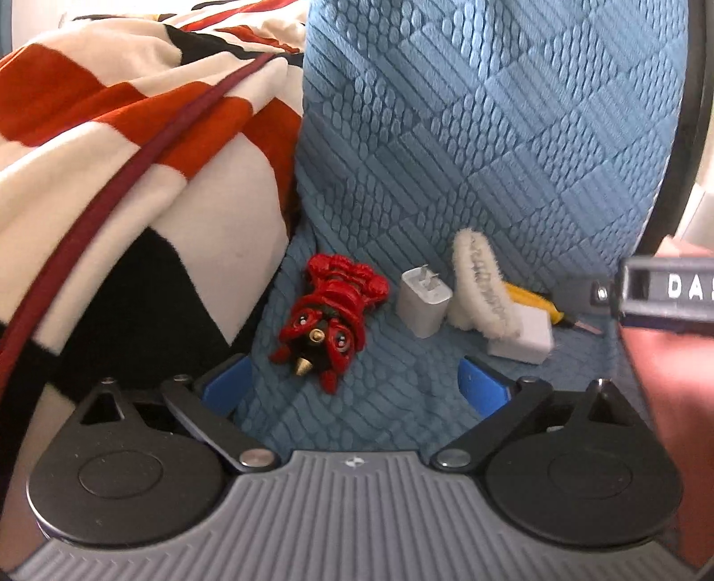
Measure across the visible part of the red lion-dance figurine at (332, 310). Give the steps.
True size ≈ 10.9 cm
Edges: (301, 375), (355, 263)
Apparent size = √((355 - 301)² + (375 - 263)²) = 124 px
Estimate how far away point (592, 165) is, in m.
0.268
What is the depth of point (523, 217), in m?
0.318
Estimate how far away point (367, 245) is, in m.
0.346
